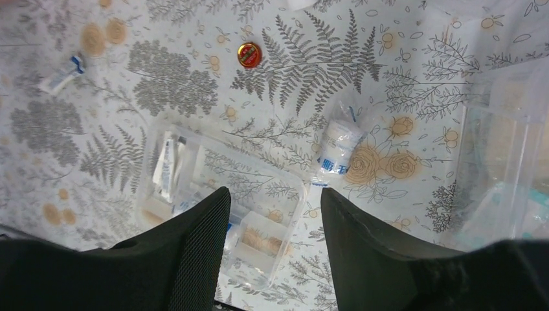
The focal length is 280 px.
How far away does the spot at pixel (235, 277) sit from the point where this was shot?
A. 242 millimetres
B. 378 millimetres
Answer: B
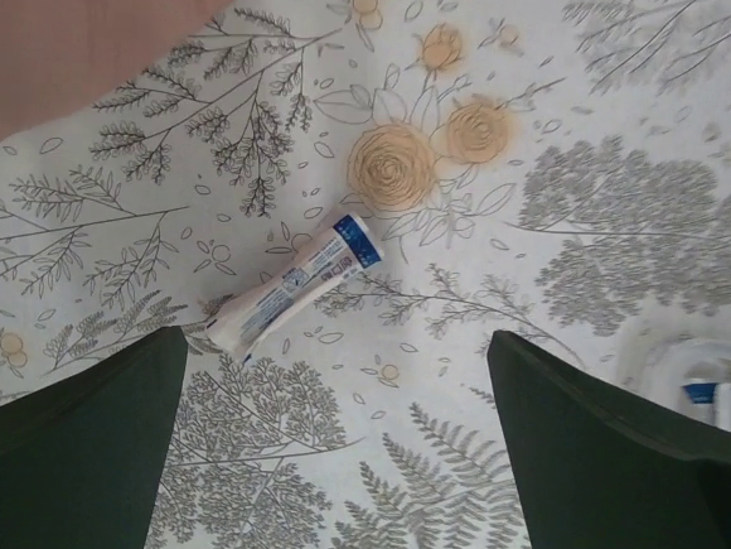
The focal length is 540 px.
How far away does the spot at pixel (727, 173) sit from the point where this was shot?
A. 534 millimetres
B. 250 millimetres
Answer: B
